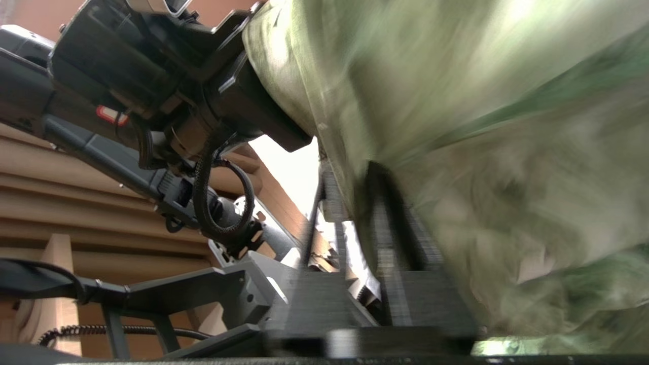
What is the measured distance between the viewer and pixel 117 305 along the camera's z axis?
0.246 meters
